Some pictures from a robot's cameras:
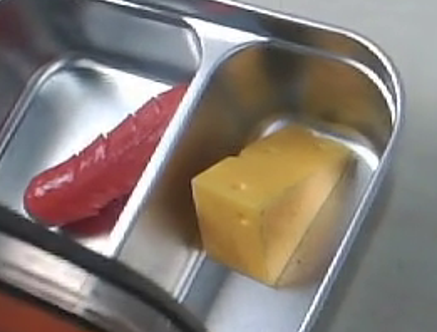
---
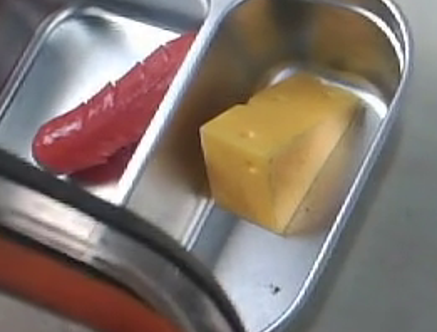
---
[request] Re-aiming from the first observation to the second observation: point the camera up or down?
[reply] down
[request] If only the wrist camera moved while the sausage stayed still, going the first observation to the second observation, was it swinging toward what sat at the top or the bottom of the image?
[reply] the bottom
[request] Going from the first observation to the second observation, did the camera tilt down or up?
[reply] down
